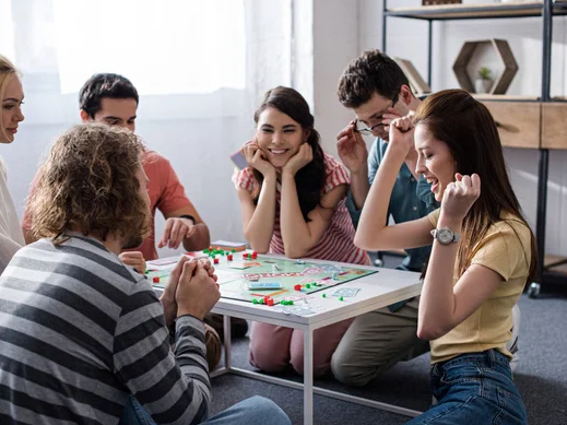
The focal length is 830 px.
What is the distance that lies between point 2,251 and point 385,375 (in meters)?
1.44

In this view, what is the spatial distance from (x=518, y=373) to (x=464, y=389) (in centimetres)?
115

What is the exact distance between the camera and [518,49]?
4164mm

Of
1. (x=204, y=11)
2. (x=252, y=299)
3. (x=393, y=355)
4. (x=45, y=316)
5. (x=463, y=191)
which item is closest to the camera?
(x=45, y=316)

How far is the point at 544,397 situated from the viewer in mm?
2539

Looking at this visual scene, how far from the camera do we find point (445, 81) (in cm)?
444

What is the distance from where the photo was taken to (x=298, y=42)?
450 centimetres

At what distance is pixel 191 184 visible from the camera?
398 centimetres

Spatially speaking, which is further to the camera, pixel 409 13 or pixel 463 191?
pixel 409 13

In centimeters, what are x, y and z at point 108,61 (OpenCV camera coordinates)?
(-74, -64, 350)

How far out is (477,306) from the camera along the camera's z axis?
5.54ft

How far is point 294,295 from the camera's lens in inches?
79.1

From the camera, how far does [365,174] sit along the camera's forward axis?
103 inches

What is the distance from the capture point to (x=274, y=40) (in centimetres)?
438

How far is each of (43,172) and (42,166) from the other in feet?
0.11

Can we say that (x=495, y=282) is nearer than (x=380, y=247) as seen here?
Yes

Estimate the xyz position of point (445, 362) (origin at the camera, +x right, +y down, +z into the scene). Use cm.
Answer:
(35, 33, 181)

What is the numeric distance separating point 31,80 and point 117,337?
216cm

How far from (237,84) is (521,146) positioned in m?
1.44

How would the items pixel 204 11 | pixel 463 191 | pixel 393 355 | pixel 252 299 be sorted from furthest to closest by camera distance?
pixel 204 11 → pixel 393 355 → pixel 252 299 → pixel 463 191

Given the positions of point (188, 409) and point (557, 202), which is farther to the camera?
point (557, 202)

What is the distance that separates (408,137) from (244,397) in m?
1.01

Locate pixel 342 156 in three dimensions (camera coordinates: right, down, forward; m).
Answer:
(0.19, -0.18, 2.62)
